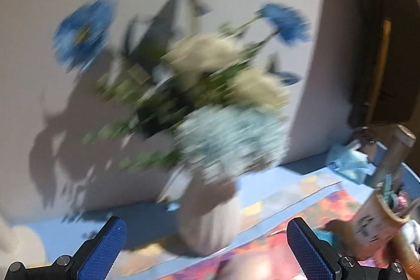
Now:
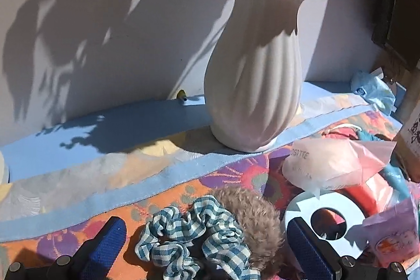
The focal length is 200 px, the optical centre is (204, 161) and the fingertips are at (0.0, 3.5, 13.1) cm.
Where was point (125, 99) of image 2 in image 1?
[126, 200]
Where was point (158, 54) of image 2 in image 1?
[148, 172]
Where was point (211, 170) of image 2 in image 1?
[180, 269]
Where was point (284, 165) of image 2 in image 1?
[223, 270]
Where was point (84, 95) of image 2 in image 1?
[96, 198]
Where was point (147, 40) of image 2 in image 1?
[139, 164]
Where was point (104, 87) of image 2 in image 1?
[111, 194]
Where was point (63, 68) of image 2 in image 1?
[78, 182]
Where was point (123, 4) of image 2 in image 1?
[117, 140]
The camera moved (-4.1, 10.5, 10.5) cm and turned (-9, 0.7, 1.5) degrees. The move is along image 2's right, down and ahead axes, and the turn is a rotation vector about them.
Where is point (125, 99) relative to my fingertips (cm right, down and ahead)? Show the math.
In image 1: (126, 200)
Lens distortion: too large to triangulate
Depth: about 24.5 cm
Right of the camera: about -10.7 cm
Down from the camera: about -8.4 cm
From the fingertips = (right, down, depth) - fingertips = (-10.7, -8.4, 24.5) - (0.0, 3.5, 13.1) = (-10.7, -11.9, 11.4) cm
Is that point where the fingertips would close? no
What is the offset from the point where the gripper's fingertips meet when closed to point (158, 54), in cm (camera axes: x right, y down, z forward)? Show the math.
In image 1: (148, 172)
Lens distortion: too large to triangulate
Depth: about 22.0 cm
Right of the camera: about -5.8 cm
Down from the camera: about -13.5 cm
From the fingertips = (right, down, depth) - fingertips = (-5.8, -13.5, 22.0) - (0.0, 3.5, 13.1) = (-5.8, -17.0, 8.9) cm
Is that point where the fingertips would close? no
